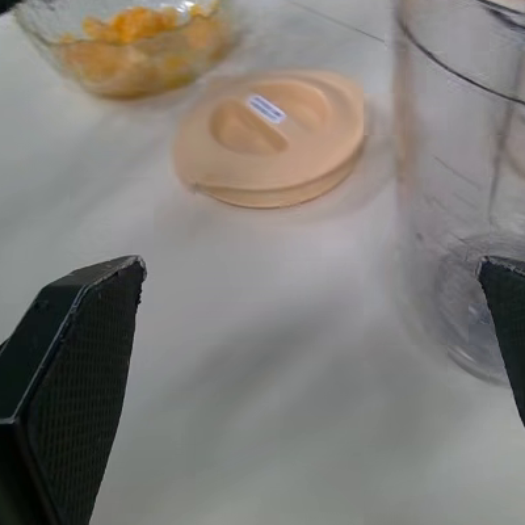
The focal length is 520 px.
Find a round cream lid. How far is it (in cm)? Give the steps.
Position in the image: (272, 138)
Opposite edges: (177, 139), (362, 139)
Span in the image = 362 - 177 = 185 px
Real span ~ 12.3 cm
Distance = focal length * real span / span in the image = 520 * 12.3 / 185 = 34.6 cm
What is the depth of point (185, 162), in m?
0.34
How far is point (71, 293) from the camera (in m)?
0.07
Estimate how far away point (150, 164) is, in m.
0.36
